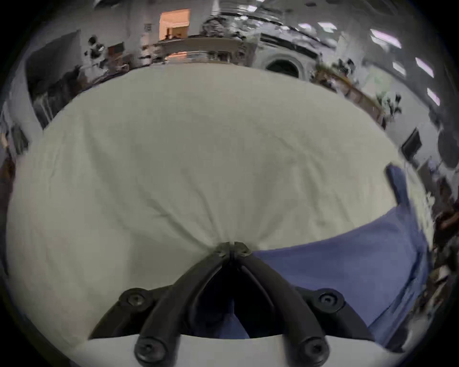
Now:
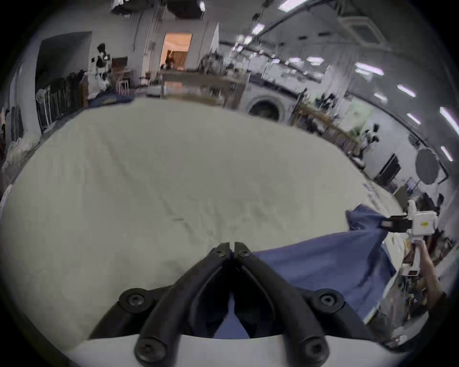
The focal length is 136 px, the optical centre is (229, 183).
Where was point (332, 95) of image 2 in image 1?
[350, 61]
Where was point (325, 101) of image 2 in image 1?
[343, 66]
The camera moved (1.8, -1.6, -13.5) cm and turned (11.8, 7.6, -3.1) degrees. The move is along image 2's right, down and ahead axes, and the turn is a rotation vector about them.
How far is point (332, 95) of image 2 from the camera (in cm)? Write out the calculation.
In image 1: (350, 61)
Lens distortion: too large to triangulate
Estimated depth ≈ 281.8 cm
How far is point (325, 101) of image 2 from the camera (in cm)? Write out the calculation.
In image 1: (343, 66)
Lens distortion: too large to triangulate
Estimated depth ≈ 302.8 cm
